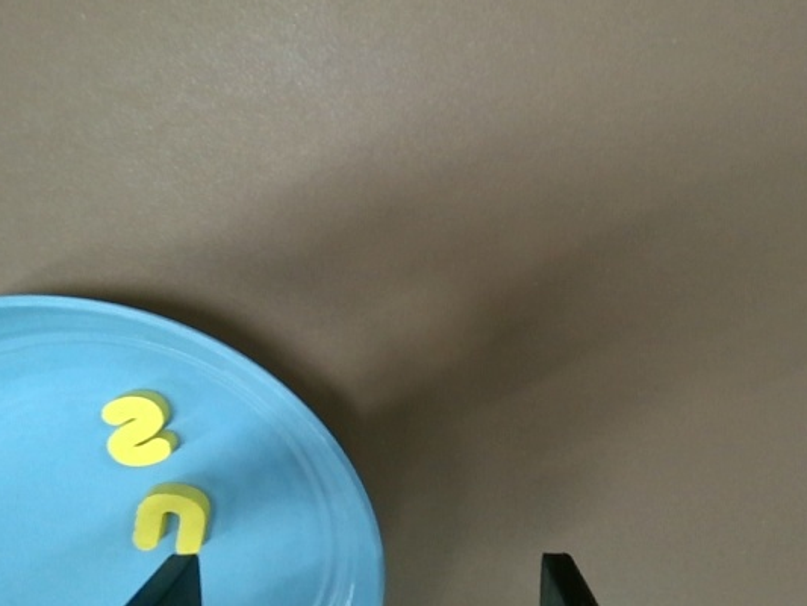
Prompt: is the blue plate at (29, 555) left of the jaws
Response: yes

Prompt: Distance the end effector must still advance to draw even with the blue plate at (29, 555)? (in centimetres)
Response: Looks like 4.1 cm.

